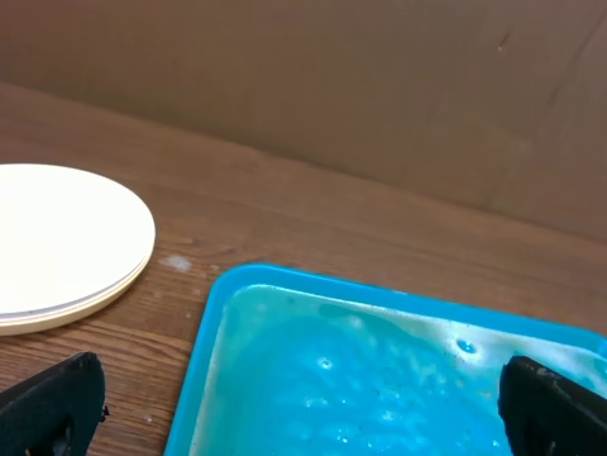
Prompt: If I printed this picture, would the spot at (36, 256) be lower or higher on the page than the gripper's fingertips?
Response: higher

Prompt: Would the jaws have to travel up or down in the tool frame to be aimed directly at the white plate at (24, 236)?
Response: down

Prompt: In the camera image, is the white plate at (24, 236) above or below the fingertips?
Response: above

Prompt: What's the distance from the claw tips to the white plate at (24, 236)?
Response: about 0.321m

